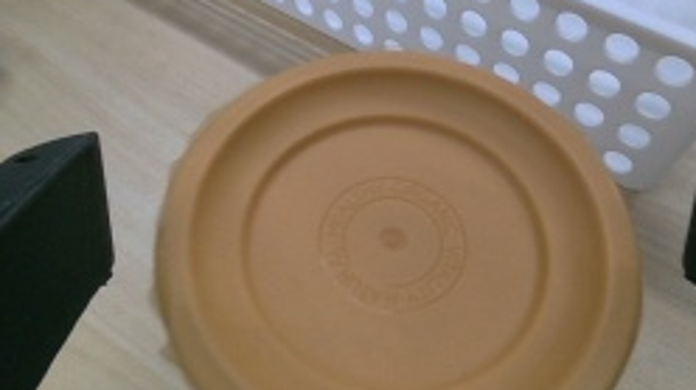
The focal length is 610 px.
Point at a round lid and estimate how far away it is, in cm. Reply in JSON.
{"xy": [397, 262], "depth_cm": 10.5}
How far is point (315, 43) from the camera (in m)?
0.25
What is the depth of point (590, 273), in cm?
9.7
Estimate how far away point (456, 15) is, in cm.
19.2
